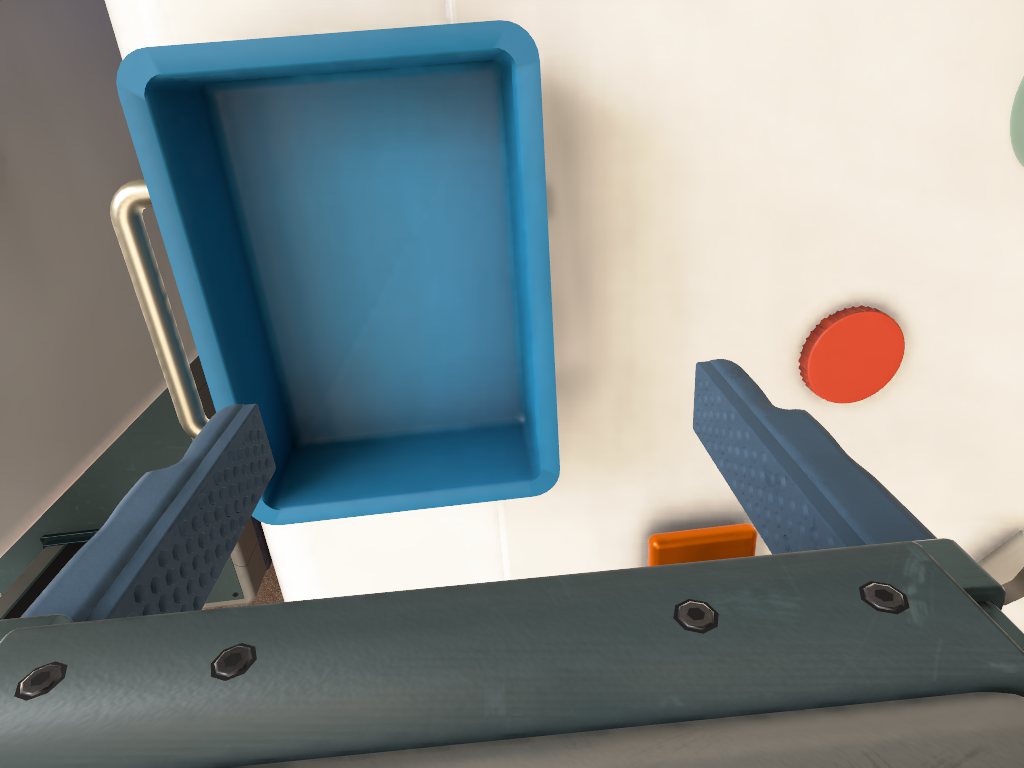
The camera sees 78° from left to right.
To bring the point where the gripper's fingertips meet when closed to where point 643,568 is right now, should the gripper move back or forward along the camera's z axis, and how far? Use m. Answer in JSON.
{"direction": "back", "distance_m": 0.088}

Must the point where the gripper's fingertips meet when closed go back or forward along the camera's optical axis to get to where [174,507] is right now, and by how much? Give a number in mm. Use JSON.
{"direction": "back", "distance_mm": 45}

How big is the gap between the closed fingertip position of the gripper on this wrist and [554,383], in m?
0.10

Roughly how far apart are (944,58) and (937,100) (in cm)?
1.8

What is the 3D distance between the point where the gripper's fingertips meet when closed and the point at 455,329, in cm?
15.1

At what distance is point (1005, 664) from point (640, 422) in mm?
292

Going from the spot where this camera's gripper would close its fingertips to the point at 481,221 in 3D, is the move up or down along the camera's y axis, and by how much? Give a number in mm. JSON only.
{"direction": "up", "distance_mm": 83}

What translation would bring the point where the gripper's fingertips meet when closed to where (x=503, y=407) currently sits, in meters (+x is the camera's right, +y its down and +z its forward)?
(0.003, 0.004, 0.166)

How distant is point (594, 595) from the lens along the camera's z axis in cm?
7.2

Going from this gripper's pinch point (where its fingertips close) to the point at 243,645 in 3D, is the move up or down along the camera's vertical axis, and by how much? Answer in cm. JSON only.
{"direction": "down", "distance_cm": 2.1}

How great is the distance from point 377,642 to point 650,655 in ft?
0.10

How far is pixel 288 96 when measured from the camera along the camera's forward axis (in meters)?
0.26

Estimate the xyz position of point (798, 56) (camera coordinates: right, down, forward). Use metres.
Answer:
(0.128, -0.146, 0.280)

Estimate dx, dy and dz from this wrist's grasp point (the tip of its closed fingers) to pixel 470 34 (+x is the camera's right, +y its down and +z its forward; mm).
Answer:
(-6, -124, 45)

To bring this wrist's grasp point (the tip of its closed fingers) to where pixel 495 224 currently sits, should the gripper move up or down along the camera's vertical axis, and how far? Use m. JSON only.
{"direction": "up", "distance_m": 0.082}

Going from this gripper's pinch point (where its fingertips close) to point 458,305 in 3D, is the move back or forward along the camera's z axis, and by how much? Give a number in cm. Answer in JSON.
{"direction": "forward", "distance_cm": 14.1}

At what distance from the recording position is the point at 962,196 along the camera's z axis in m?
0.31

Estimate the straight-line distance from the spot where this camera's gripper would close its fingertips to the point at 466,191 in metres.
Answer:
0.15

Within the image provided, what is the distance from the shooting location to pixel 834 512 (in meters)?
0.10

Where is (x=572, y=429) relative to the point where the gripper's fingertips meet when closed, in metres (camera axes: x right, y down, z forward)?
(0.042, 0.017, 0.186)
